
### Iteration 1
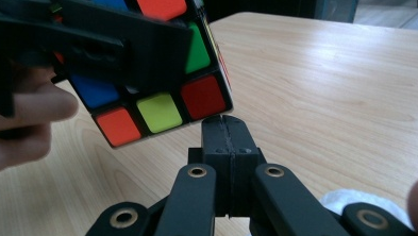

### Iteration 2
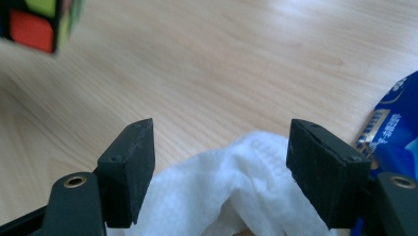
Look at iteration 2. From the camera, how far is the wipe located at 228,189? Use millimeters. 126 mm
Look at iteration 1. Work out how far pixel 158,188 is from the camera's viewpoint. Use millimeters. 185 mm
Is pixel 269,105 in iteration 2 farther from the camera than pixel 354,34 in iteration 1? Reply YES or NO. NO
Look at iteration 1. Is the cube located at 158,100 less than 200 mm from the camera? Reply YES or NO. YES
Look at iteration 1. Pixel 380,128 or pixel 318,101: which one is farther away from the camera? Pixel 318,101
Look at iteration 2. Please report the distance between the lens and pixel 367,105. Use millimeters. 177 mm
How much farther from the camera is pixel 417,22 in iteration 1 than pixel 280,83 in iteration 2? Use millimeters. 1814 mm
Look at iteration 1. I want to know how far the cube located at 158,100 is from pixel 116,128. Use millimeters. 34 mm
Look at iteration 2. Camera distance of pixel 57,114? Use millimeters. 174 mm
